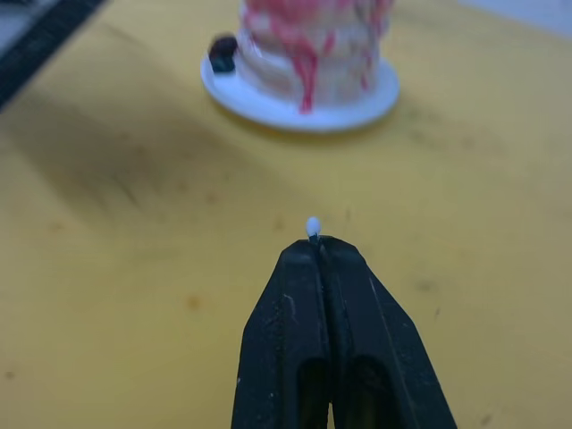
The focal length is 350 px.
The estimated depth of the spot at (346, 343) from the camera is 6.1 cm.
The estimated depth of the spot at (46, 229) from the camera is 14.0 cm.
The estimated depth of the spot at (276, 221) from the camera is 15.5 cm.
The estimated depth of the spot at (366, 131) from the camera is 20.8 cm.
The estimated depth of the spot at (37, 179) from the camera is 15.7 cm.
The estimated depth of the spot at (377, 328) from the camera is 6.3 cm.
